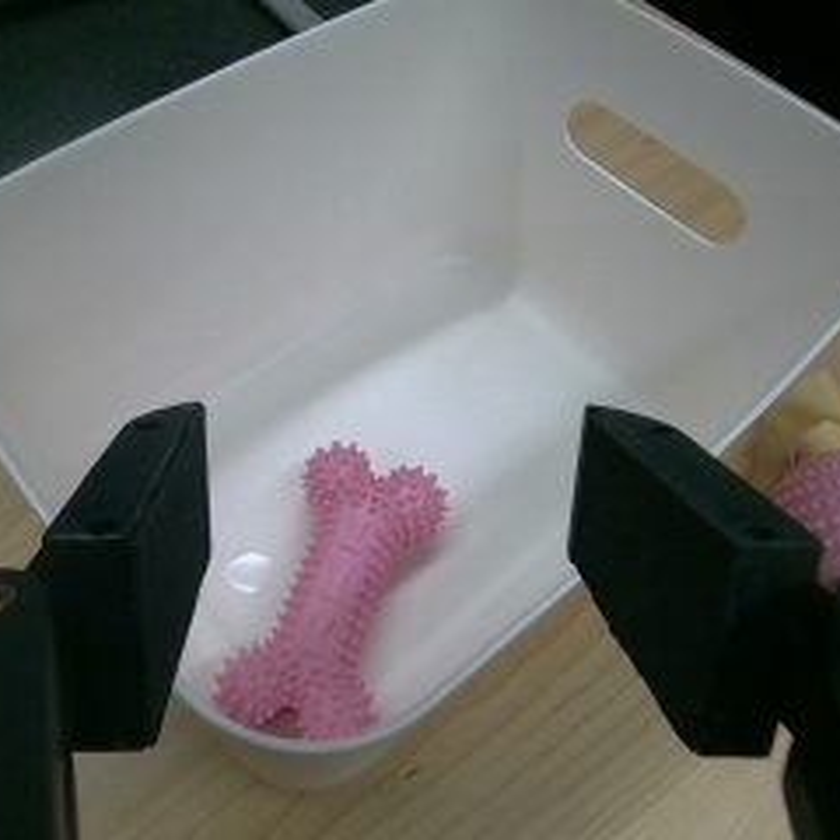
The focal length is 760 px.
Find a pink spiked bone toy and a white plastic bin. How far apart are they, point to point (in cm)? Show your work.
Pink spiked bone toy: pixel (295, 673), depth ≈ 25.9 cm
White plastic bin: pixel (330, 253), depth ≈ 34.6 cm
Gap in the image plane ≈ 16.3 cm
Depth gap = 34.6 - 25.9 = 8.7 cm
Straight-line distance = sqrt(gap in the image plane^2 + depth gap^2) = sqrt(16.3^2 + 8.7^2) = 18.5 cm
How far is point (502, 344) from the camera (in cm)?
36.8
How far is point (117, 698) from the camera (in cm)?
7.6
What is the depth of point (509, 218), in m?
0.36
